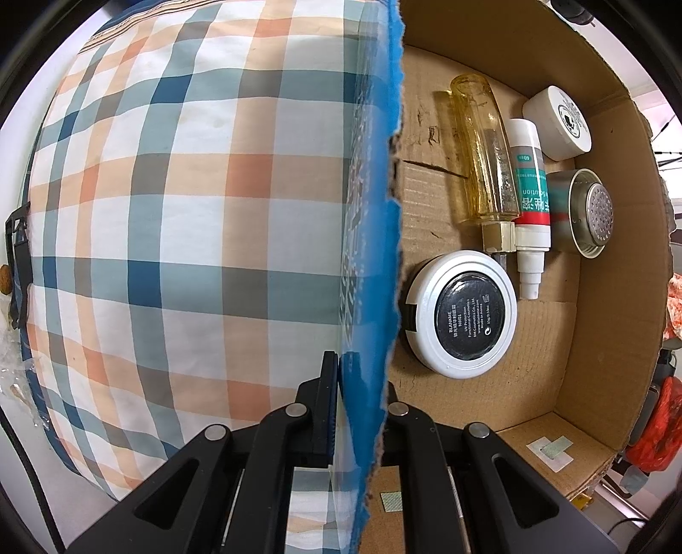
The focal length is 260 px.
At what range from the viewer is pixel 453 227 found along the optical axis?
16.3 centimetres

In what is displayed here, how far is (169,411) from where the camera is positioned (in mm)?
152

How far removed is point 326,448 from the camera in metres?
0.068

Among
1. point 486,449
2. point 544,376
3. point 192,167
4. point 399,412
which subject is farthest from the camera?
point 544,376

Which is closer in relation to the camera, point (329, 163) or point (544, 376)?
point (329, 163)

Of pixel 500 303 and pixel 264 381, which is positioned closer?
pixel 500 303

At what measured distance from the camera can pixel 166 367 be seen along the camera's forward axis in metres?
0.149

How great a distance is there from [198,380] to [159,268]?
0.080 meters

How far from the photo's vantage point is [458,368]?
5.29 inches

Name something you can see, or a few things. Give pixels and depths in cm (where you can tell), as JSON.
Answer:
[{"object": "round white compact", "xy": [463, 313], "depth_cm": 13.5}, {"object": "yellow bottle", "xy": [482, 158], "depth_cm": 14.3}, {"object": "white jar", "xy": [559, 124]}, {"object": "steel strainer", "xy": [590, 217]}, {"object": "checked cloth", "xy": [171, 235], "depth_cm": 14.0}]

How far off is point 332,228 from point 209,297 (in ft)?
0.286

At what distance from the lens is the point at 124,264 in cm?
13.6

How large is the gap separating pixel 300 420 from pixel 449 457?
50mm

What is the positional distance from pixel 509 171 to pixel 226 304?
20.6 cm

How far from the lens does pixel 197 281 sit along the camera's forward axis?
0.146 m

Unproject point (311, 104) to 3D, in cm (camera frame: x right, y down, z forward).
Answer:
(-2.0, -12.3, 14.2)

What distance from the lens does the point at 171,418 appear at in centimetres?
15.3

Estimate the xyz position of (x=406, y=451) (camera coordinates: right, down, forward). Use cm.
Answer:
(1.9, 4.7, 6.4)
